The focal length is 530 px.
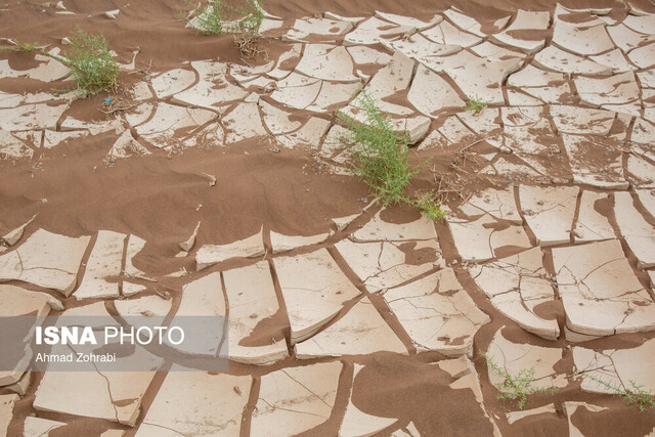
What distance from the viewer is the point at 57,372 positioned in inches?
84.2

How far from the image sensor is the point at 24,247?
8.58ft

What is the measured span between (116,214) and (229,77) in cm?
134

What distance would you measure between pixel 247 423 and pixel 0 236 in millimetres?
1630

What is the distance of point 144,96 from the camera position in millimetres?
3441

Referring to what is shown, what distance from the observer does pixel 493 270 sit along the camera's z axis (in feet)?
7.97

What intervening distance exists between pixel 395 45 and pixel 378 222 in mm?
1761

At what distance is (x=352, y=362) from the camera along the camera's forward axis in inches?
82.8

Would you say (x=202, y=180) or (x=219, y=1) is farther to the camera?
(x=219, y=1)

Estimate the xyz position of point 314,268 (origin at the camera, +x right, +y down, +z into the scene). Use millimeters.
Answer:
(-60, 233, 2469)

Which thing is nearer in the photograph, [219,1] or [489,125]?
[489,125]

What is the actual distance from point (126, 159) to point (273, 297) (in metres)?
1.31

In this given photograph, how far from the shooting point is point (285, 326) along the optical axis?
7.27ft

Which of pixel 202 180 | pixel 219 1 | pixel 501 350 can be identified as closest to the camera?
pixel 501 350

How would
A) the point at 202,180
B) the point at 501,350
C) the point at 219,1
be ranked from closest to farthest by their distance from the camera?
the point at 501,350 → the point at 202,180 → the point at 219,1

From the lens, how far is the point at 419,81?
349 cm

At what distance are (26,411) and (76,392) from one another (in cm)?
18

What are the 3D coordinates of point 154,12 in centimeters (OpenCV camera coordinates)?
(-140, -167, 429)

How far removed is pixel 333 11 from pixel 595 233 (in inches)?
109

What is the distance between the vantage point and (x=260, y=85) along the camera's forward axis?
11.5ft

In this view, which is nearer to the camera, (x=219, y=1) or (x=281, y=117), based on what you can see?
(x=281, y=117)

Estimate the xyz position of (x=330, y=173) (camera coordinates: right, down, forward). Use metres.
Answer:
(0.01, -0.25, 2.90)

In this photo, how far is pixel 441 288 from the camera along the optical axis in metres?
2.37
